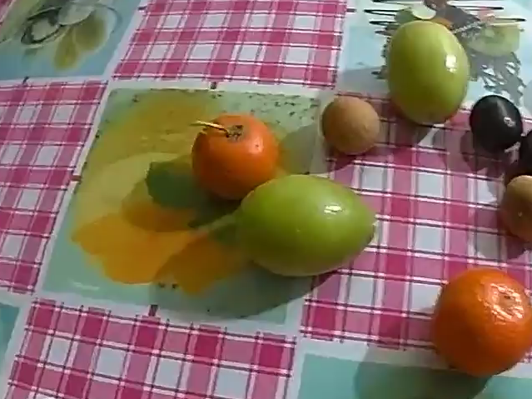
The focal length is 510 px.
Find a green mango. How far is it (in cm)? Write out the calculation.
Location: (301, 226)
Opposite edges: (236, 225), (375, 225)
Size in pixels = 375 − 236 = 139 px
True size ≈ 5.2 cm
Distance = focal length × true size / size in pixels = 510 × 5.2 / 139 = 19.1 cm
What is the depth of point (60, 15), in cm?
28.8
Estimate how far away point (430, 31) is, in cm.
20.9
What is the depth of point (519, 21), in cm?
25.4
